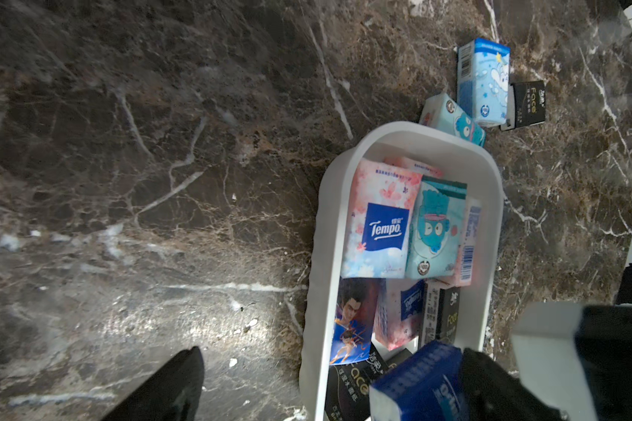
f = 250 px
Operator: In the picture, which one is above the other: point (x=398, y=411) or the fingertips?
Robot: In the picture, the fingertips are above point (x=398, y=411).
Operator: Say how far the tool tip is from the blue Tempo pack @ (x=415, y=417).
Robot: Estimated at 5.2 cm.
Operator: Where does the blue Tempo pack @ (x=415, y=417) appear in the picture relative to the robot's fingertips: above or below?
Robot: The blue Tempo pack @ (x=415, y=417) appears below the robot's fingertips in the picture.
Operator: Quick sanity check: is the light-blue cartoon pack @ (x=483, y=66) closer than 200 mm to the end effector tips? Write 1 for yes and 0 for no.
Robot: 0
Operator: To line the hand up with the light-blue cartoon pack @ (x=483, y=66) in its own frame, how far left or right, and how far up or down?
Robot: Shift 14.4 cm to the right and 10.1 cm up.
